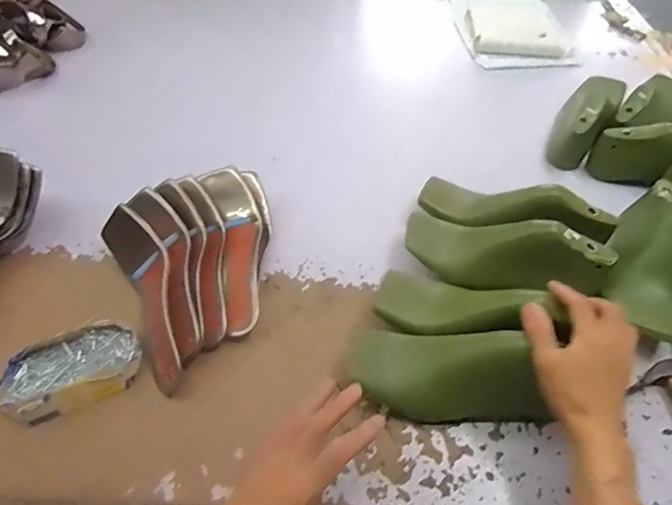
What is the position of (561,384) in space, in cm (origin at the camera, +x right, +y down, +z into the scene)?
(19.0, 11.2, 39.0)

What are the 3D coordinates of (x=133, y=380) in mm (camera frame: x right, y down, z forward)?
(-213, 134, 485)

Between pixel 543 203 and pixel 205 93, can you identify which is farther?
pixel 205 93

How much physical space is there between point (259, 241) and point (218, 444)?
24.0cm

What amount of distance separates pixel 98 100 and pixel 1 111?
20.3 cm

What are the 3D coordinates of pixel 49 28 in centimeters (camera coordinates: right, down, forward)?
(-55.5, -43.4, 89.5)

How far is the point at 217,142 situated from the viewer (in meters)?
1.35

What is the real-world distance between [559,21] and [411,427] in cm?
98.7

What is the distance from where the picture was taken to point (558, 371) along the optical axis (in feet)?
1.30

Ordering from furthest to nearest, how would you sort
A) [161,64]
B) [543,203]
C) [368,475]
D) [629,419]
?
[161,64] > [543,203] > [629,419] > [368,475]

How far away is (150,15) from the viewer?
1.08 metres

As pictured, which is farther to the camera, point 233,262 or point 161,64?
point 161,64

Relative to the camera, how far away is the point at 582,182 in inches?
28.35

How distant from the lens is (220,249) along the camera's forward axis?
1.893 feet

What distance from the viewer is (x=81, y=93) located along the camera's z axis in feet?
3.61

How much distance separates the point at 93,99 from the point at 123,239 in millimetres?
743

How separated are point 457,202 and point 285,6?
0.82 meters

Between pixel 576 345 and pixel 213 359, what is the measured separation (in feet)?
1.21

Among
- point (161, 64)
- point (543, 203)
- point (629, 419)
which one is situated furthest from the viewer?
point (161, 64)

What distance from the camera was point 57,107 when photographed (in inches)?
42.80

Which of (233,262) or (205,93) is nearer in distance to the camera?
(233,262)

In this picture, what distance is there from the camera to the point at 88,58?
3.511 feet

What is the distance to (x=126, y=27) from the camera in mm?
1066
